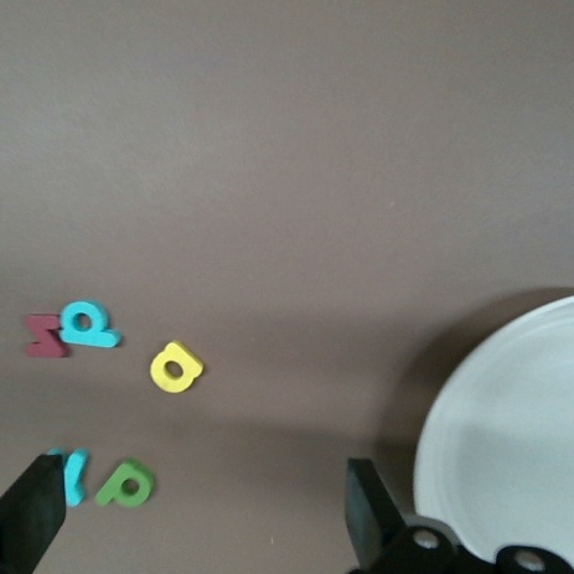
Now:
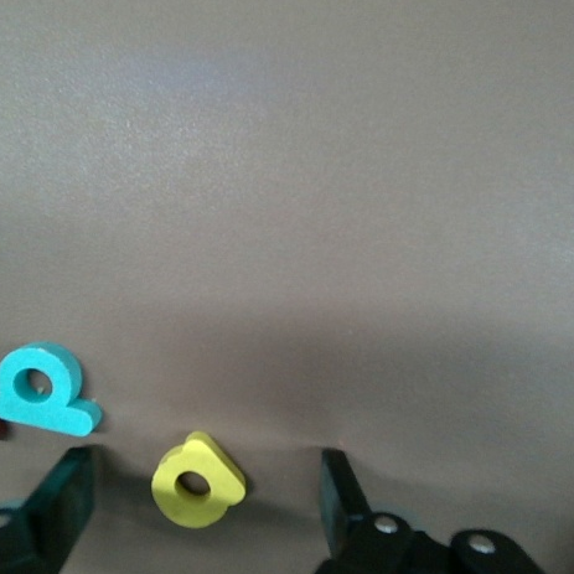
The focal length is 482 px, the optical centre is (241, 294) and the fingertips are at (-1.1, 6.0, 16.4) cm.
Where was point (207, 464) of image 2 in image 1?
[179, 356]
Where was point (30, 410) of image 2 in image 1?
[81, 336]
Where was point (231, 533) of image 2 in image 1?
[195, 395]
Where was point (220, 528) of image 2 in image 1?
[189, 392]
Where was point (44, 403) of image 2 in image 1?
[88, 331]
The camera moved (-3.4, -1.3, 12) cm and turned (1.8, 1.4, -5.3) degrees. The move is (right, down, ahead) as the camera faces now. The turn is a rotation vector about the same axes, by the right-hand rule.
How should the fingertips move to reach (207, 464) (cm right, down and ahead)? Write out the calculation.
Match in image 1: (179, 356)
Lens distortion: small
Without the rotation = (179, 356) rotated by (-1.8, -1.4, 5.3) degrees = (160, 365)
Disparity in y = 365 - 464 = -99 px
Pixels from centre = 365 - 294 = 71 px
Depth = (focal length * move down - pixels from centre * move ahead) / disparity = (482 * (-1.3) - 71 * 12) / (-99) = (-626.6 - 852) / (-99) = -1478.6 / (-99) = 14.9 cm
Right of the camera = (x - centre x) * depth / focal length = (207 - 241) * 14.9 / 482 = -1.1 cm
Down from the camera = (y - centre y) * depth / focal length = (464 - 294) * 14.9 / 482 = 5.3 cm
Offset = (right, down, depth) - fingertips = (-1.1, 5.3, 14.9) - (-1.1, 6.0, 16.4) = (0.0, -0.7, -1.5) cm
Between the fingers? yes
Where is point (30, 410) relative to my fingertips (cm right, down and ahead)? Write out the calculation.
Match in image 1: (81, 336)
Lens distortion: small
Without the rotation = (81, 336) rotated by (-1.8, -1.4, 5.3) degrees = (63, 336)
Disparity in y = 336 - 410 = -74 px
Pixels from centre = 336 - 294 = 42 px
Depth = (focal length * move down - pixels from centre * move ahead) / disparity = (482 * (-1.3) - 42 * 12) / (-74) = (-626.6 - 504) / (-74) = -1130.6 / (-74) = 15.3 cm
Right of the camera = (x - centre x) * depth / focal length = (30 - 241) * 15.3 / 482 = -6.7 cm
Down from the camera = (y - centre y) * depth / focal length = (410 - 294) * 15.3 / 482 = 3.7 cm
Offset = (right, down, depth) - fingertips = (-6.7, 3.7, 15.3) - (-1.1, 6.0, 16.4) = (-5.6, -2.3, -1.1) cm
Between the fingers? no
